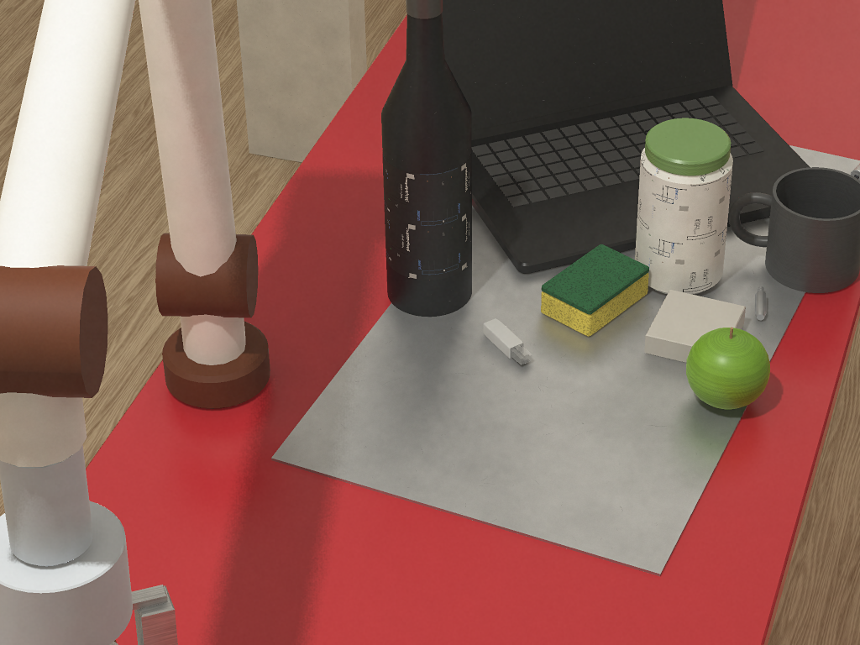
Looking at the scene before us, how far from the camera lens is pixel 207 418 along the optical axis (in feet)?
5.52

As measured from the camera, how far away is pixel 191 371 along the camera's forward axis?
5.503 ft

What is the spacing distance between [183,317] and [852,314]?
0.59 meters

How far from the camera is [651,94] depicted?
2042 millimetres

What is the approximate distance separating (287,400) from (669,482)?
32.9 cm

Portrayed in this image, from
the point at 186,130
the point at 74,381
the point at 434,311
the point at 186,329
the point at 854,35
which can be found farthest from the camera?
the point at 854,35

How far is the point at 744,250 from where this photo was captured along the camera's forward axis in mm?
1858

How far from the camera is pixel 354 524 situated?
5.181 feet

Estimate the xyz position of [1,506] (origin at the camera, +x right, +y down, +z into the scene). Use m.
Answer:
(-0.616, 0.265, 2.909)

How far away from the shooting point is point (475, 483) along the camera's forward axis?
1611mm

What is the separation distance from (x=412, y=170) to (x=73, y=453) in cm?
67.0

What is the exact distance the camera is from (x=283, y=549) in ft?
5.11

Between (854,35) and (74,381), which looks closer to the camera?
(74,381)

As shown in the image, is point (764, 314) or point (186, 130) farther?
point (764, 314)

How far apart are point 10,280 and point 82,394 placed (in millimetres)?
69

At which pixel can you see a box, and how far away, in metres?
(688, 323), 1.739 metres

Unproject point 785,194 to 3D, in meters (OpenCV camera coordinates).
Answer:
(0.321, -0.116, 1.827)

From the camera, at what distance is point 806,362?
1731 millimetres
